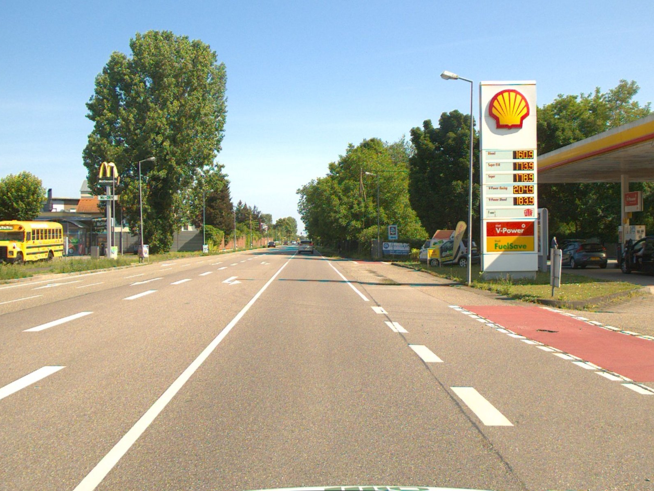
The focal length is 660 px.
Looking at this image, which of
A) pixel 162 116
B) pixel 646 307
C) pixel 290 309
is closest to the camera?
pixel 290 309

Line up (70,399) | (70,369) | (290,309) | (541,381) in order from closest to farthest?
1. (70,399)
2. (541,381)
3. (70,369)
4. (290,309)

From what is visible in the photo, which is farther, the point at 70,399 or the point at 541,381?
the point at 541,381

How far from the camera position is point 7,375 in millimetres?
7443

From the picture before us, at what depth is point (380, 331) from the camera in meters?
11.2

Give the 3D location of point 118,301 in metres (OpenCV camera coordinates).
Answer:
(-5.07, 1.30, 16.17)

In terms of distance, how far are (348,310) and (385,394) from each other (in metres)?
8.16

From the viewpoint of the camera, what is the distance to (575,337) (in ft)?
35.9

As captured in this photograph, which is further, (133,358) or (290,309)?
(290,309)

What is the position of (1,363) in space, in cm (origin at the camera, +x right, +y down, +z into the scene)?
(-384, 132, 787)

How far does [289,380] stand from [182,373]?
1.26 m

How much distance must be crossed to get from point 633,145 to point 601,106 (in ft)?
122

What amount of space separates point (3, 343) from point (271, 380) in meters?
4.51

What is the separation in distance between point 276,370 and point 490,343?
3.91m

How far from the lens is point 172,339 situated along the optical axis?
10.1 m

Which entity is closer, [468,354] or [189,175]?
[468,354]

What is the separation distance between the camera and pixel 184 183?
79772 mm

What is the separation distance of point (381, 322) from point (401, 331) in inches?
47.7

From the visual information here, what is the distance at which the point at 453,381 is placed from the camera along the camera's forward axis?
7.14 m

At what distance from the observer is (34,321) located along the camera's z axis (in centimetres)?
1235

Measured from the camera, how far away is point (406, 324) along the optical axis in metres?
12.3

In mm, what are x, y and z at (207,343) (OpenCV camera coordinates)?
(-1749, 1363, 9745)

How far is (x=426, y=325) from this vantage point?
12295 mm
